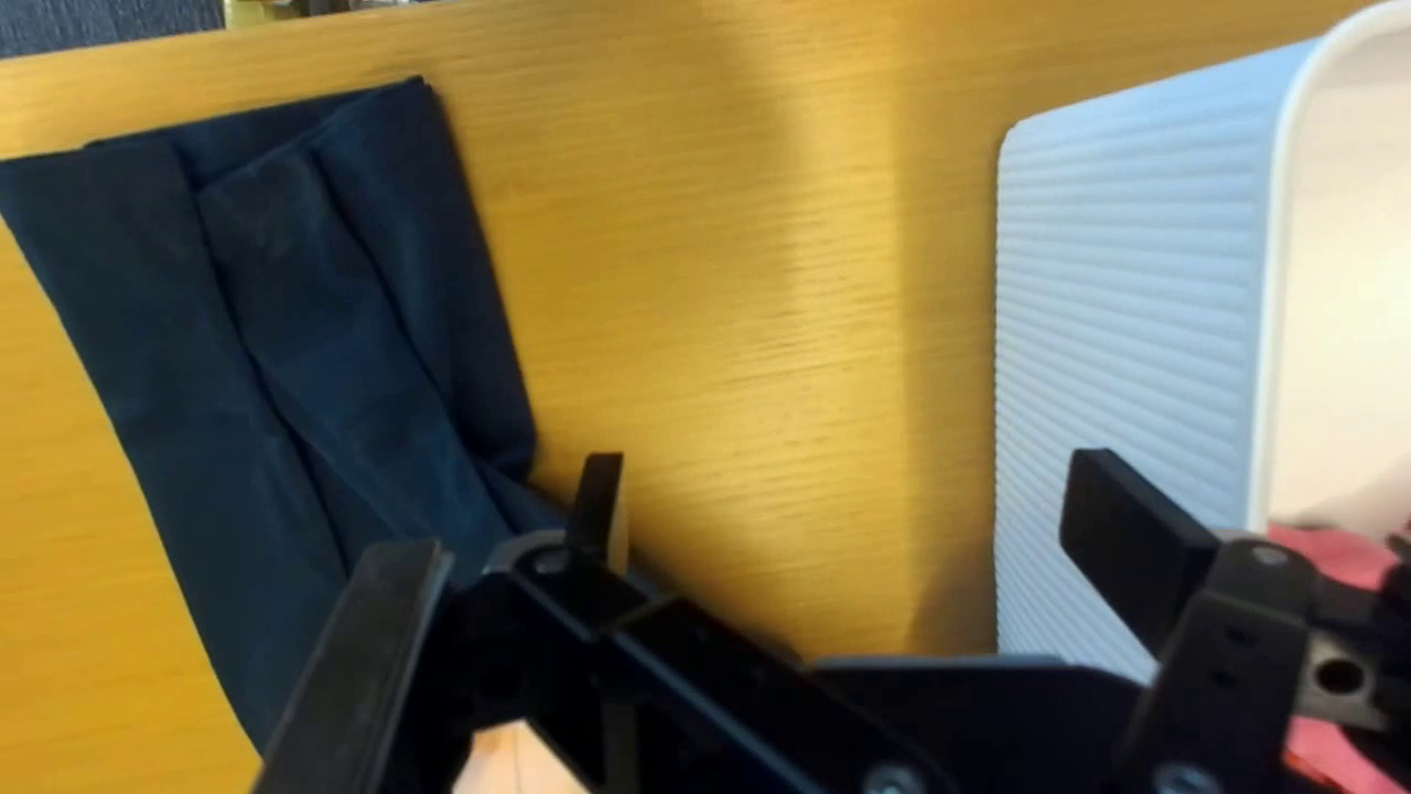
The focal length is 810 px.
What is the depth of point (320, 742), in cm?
8.0
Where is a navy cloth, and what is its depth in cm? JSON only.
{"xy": [277, 365], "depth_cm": 31.6}
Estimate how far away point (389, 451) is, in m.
0.314
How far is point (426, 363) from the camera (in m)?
0.318
